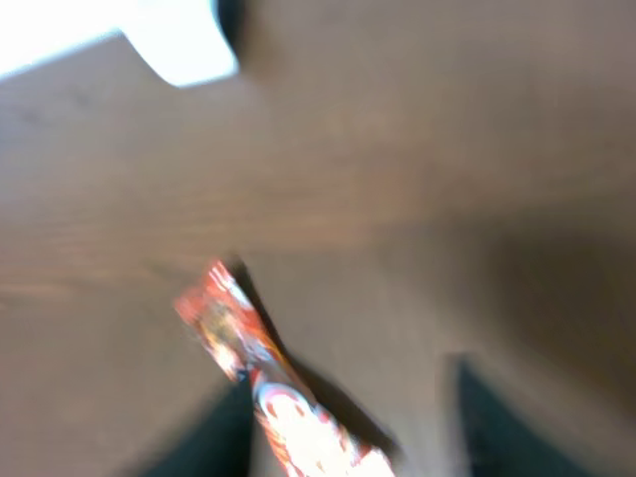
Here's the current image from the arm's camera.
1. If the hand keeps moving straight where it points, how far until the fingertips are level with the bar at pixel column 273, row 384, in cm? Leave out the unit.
13.8
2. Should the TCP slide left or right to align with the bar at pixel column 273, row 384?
left
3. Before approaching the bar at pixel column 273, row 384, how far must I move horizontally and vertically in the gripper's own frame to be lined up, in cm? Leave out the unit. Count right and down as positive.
-4.7, 12.9
